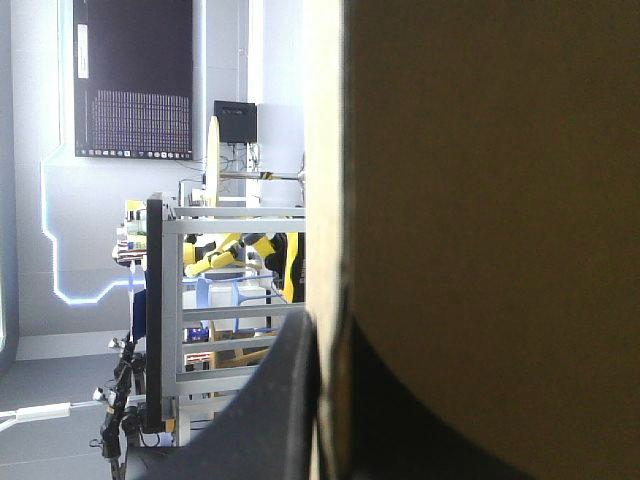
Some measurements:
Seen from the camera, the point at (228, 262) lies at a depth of 4107 millimetres.
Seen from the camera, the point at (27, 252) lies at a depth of 5314 millimetres.
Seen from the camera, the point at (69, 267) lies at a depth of 5433 millimetres.
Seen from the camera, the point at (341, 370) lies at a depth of 88 millimetres.
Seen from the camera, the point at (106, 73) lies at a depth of 5323 millimetres.
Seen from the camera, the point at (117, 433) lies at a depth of 2038 millimetres.
